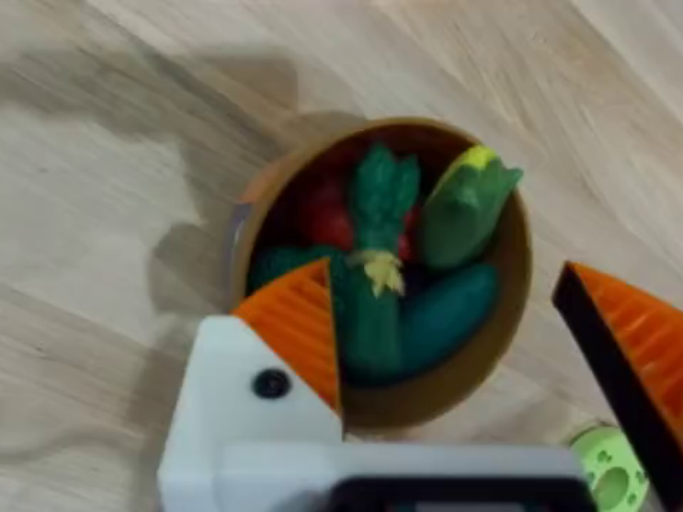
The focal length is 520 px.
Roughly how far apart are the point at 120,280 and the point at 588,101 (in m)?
0.329

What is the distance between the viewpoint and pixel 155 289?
0.908 ft

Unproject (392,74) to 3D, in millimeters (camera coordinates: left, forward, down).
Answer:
(-30, 310, -108)

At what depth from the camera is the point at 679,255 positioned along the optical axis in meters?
0.431

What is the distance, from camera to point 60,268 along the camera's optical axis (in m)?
0.257

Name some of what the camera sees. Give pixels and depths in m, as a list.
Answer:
- dark green vegetable (376, 278): 0.231 m

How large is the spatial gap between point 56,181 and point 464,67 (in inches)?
9.60

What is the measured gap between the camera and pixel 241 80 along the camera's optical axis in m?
0.277

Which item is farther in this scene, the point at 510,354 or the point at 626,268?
the point at 626,268

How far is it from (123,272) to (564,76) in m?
0.309

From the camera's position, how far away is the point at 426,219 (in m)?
0.243

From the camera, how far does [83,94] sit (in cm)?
24.9

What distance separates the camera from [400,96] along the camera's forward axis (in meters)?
0.314

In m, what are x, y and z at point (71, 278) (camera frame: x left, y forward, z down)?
(0.137, 0.260, 0.011)

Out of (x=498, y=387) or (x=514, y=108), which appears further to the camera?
(x=498, y=387)

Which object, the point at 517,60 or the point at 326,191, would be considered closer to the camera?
the point at 326,191

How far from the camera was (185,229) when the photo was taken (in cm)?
27.8

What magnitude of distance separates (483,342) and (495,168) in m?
0.091
